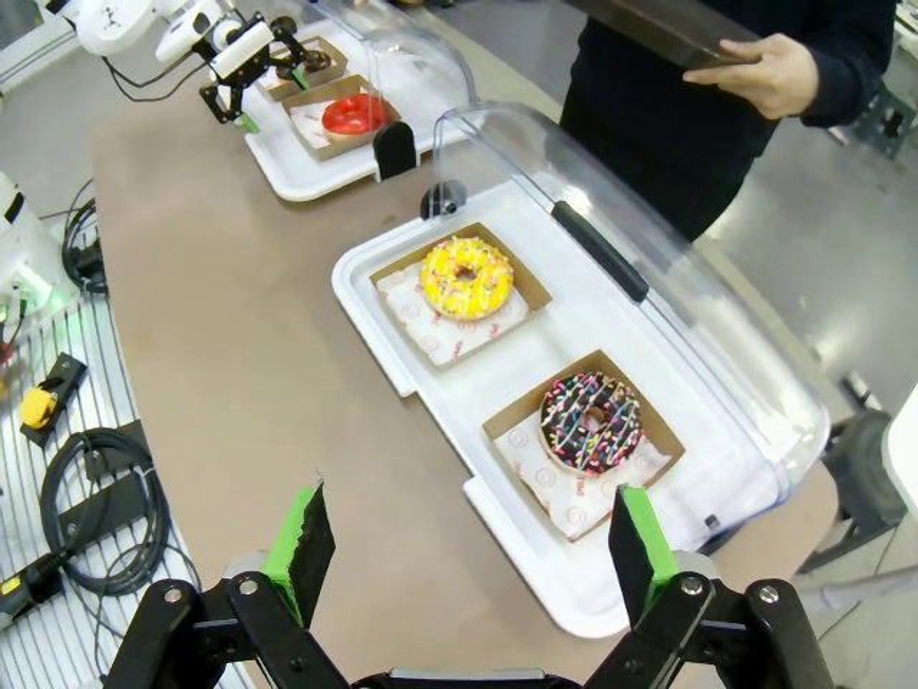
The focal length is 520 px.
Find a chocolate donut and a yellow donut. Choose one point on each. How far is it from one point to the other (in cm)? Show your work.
Chocolate donut: pixel (591, 412), depth ~ 44.8 cm
Yellow donut: pixel (466, 276), depth ~ 52.7 cm
Offset across the image ~ 17.1 cm
Depth offset = 52.7 - 44.8 = 7.9 cm
Straight-line distance = sqrt(offset across the image**2 + depth offset**2) = sqrt(17.1**2 + 7.9**2) = 18.8 cm
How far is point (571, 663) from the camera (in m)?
0.383
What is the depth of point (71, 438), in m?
0.591
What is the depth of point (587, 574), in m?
0.412
